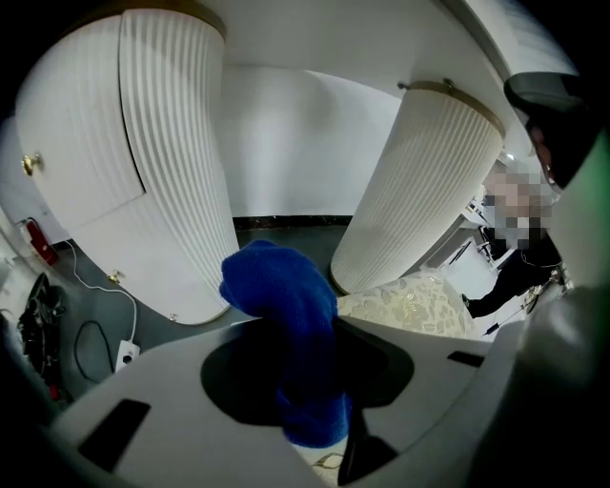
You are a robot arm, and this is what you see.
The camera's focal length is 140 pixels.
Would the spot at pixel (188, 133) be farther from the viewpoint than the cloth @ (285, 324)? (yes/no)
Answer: Yes.
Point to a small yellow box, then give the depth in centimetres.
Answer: Not in view.
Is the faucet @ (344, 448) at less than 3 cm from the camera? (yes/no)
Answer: Not in this picture.
